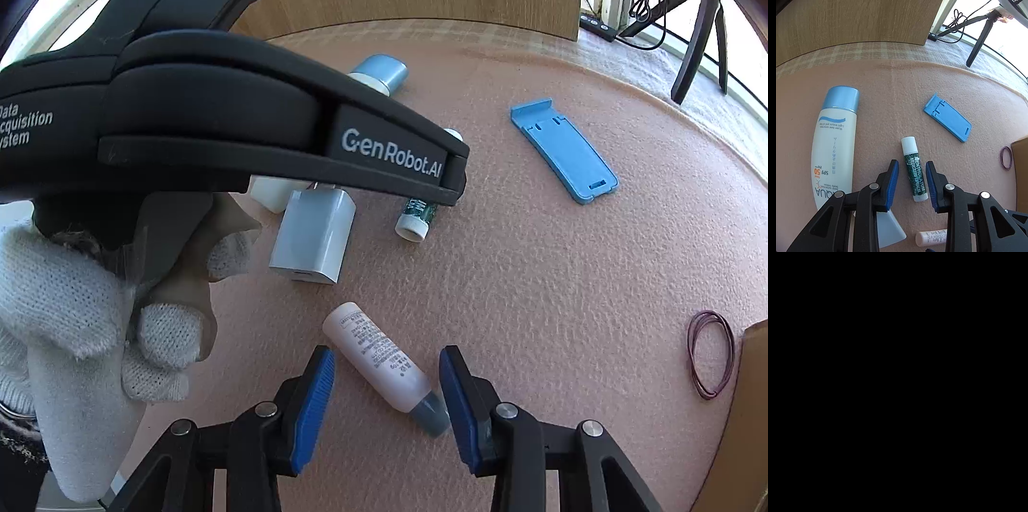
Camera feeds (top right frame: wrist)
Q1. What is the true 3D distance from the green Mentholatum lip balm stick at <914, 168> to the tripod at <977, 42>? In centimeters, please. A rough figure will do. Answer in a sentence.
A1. The estimated distance from the tripod at <977, 42> to the green Mentholatum lip balm stick at <914, 168> is 31 centimeters.

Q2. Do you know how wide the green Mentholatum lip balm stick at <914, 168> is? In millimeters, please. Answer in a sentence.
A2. The span of the green Mentholatum lip balm stick at <914, 168> from edge to edge is 14 millimeters.

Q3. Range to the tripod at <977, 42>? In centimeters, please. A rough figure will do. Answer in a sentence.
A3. In camera coordinates, the tripod at <977, 42> has a depth of 20 centimeters.

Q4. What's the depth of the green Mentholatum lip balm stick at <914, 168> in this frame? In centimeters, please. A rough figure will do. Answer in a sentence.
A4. The camera is separated from the green Mentholatum lip balm stick at <914, 168> by 11 centimeters.

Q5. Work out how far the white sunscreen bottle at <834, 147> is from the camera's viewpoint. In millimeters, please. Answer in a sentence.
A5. The white sunscreen bottle at <834, 147> appears at a camera distance of 89 millimeters.

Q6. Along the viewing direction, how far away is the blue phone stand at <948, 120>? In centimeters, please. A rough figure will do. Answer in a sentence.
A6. The blue phone stand at <948, 120> sits 16 centimeters from the camera.

